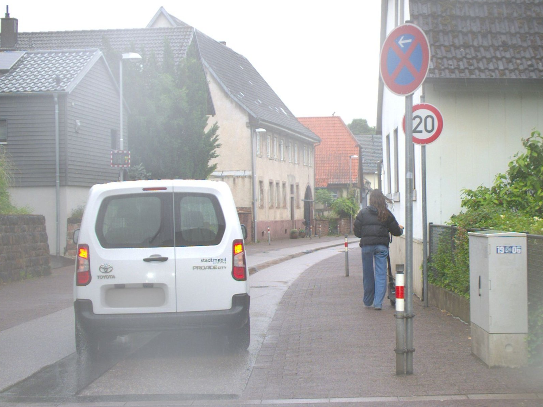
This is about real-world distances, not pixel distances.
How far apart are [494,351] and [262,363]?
87.9 inches

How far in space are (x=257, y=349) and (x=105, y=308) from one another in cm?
151

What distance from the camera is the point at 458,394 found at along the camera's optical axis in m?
8.25

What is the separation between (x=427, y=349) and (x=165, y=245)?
274 cm

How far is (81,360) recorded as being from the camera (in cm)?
1119

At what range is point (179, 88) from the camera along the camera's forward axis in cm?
4357

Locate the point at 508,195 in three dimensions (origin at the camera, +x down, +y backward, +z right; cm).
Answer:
(-11, -1648, 337)

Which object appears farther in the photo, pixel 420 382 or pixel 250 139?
pixel 250 139

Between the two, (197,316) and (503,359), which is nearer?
(503,359)

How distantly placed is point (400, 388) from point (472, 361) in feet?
4.35

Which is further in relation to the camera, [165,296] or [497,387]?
[165,296]

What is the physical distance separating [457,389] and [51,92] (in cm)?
2842

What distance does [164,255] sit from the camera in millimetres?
11168

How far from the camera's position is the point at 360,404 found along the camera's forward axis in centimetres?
796

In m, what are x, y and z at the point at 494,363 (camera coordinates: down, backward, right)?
(1.34, -9.80, 1.88)

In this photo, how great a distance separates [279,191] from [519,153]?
170 ft

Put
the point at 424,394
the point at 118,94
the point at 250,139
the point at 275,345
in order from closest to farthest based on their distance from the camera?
the point at 424,394, the point at 275,345, the point at 118,94, the point at 250,139

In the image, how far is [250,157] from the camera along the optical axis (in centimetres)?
6532

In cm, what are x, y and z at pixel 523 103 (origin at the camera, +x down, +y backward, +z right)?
(-150, -1753, 381)

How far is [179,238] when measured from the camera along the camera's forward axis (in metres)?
11.3

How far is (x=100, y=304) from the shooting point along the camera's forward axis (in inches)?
439

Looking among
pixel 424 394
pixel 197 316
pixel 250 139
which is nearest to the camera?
pixel 424 394

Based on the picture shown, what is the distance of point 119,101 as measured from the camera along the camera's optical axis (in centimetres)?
3963
